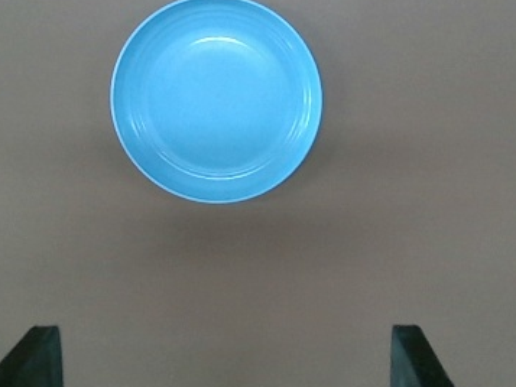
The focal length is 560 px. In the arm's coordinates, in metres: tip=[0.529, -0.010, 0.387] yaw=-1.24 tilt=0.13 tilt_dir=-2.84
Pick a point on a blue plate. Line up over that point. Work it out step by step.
Blue plate: pixel (217, 98)
Where the gripper would land: (253, 105)
Gap right in the image ≈ -0.035 m
Gap up in the image ≈ 0.007 m
Image right, in the arm's axes = (cos(yaw), sin(yaw)) = (cos(-1.24), sin(-1.24)) = (0.325, -0.946)
Image up, in the arm's axes = (-sin(yaw), cos(yaw)) = (0.946, 0.325)
Move = gap right * image right + gap up * image up = -0.035 * (0.325, -0.946) + 0.007 * (0.946, 0.325) = (-0.005, 0.035) m
Target = tip + move = (0.529, -0.010) + (-0.005, 0.035) = (0.524, 0.025) m
Distance to move = sqrt((-0.005)^2 + 0.035^2) = 0.035 m
Lined up before the move (within 0.02 m)? 0.035 >= 0.02, so no
